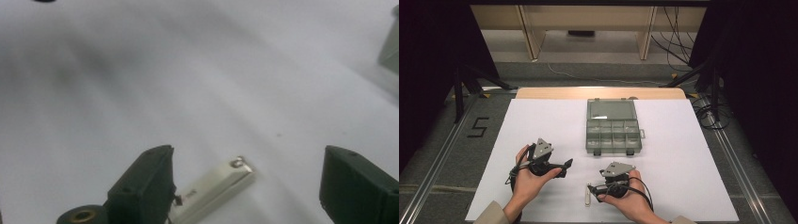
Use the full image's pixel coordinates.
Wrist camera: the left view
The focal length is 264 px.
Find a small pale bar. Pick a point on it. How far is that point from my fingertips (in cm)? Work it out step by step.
Where the fingertips would meet: pixel (244, 160), depth ≈ 11.2 cm
Small pale bar: pixel (209, 189), depth ≈ 11.8 cm
Forward = object depth - fingertip depth = 11.8 - 11.2 = 0.6 cm
Right of the fingertips ≈ -1.5 cm
Down from the fingertips ≈ 1.3 cm
Straight-line distance = √(forward² + right² + down²) = √(0.6² + (-1.5)² + 1.3²) = 2.1 cm
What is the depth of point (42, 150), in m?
0.154
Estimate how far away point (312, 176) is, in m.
0.130
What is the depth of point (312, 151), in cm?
13.8
